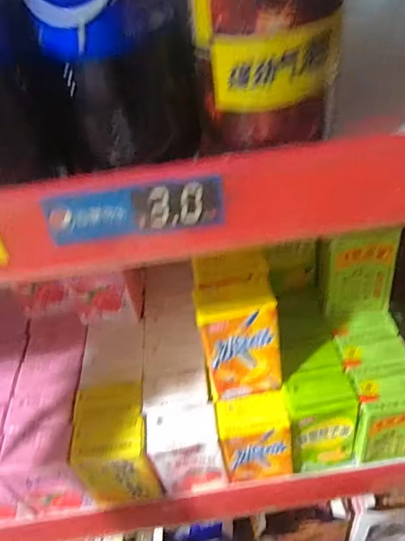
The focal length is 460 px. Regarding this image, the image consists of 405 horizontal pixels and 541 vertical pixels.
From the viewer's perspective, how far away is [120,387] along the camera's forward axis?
0.453 metres

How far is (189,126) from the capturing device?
23.1 cm

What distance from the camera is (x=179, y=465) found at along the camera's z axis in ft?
1.376

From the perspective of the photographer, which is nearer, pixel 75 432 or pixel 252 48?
pixel 252 48

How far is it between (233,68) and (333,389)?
12.08 inches

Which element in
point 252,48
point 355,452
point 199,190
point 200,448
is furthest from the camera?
point 355,452

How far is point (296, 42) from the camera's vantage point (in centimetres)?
19.0

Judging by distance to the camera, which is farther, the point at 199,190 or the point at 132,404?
the point at 132,404

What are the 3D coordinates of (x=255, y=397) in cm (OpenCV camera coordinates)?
(5.1, 12.2, 42.1)

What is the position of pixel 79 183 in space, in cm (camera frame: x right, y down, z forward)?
(-5.3, -3.6, 21.8)

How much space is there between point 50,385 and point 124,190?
12.46 inches

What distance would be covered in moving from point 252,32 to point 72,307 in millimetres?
385

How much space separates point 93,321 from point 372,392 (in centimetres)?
30.4

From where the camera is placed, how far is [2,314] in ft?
1.805

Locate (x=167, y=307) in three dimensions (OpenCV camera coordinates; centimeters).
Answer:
(-3.8, 4.7, 52.9)

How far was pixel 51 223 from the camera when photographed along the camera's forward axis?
0.730 ft

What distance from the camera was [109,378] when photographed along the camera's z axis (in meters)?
0.467

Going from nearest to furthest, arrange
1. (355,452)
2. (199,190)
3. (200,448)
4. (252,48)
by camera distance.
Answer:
1. (252,48)
2. (199,190)
3. (200,448)
4. (355,452)

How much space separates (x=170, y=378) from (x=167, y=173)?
279 millimetres

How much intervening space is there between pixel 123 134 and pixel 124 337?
317 mm

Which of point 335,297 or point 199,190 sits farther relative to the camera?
point 335,297

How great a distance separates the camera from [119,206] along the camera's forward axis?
0.221m

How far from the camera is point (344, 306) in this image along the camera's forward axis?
1.577 ft
